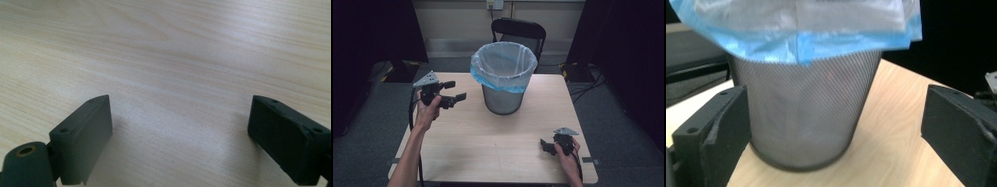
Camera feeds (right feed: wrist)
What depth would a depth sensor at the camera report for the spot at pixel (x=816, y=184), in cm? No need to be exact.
33 cm

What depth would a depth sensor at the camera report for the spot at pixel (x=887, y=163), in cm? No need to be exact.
38 cm

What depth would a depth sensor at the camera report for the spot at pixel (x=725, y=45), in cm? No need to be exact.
18 cm

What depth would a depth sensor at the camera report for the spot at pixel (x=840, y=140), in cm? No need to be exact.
34 cm

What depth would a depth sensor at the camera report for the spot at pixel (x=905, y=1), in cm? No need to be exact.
21 cm

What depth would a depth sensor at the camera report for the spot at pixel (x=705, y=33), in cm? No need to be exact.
18 cm

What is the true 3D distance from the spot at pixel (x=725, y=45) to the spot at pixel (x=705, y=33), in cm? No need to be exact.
2 cm

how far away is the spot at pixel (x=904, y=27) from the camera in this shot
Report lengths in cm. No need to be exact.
20 cm

